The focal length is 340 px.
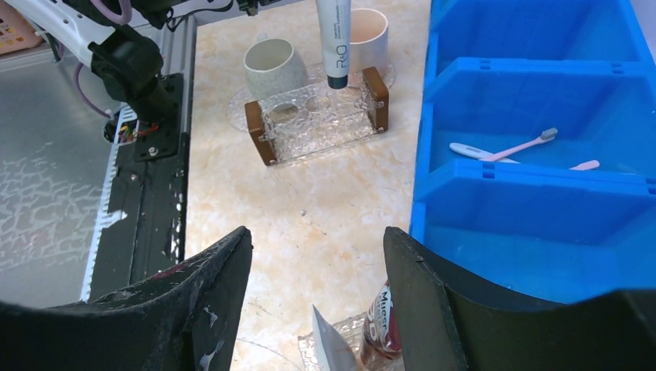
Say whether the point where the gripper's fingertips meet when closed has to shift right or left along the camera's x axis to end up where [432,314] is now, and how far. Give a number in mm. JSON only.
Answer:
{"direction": "right", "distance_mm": 31}

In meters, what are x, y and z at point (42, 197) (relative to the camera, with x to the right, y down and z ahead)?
(-0.446, 0.015, 0.516)

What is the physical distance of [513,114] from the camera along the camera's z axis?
43.3 cm

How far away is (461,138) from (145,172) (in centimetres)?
47.8

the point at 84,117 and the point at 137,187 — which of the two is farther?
the point at 84,117

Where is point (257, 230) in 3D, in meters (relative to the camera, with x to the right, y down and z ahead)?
(-0.094, 0.057, 0.444)

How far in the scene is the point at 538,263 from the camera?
0.374m

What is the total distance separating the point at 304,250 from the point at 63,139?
19.37 inches

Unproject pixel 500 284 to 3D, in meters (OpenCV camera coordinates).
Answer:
(0.190, 0.107, 0.367)

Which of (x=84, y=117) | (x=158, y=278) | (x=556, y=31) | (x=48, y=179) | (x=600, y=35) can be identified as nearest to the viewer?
(x=158, y=278)

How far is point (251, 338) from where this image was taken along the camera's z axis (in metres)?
0.374

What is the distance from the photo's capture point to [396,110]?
521 mm

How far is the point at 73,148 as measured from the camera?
0.566 m

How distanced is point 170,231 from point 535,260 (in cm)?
46.1

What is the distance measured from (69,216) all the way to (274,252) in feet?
1.066

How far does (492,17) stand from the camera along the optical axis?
18.94 inches

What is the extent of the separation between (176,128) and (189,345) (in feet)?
1.760

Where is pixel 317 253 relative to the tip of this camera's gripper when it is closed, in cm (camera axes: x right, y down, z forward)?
(-0.9, 6.2, 26.8)

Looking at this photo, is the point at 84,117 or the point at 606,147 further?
the point at 84,117

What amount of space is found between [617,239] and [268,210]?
403mm

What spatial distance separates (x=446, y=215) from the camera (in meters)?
0.383

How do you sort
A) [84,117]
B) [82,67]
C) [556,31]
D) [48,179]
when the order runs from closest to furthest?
[556,31] → [48,179] → [84,117] → [82,67]

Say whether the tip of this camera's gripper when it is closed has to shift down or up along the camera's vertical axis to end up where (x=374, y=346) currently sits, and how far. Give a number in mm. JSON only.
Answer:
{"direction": "down", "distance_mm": 97}

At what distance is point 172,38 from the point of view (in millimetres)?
709

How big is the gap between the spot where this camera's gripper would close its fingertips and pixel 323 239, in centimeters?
28.1

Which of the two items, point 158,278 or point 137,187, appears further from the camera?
point 137,187

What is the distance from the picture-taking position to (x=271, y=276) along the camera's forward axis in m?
0.410
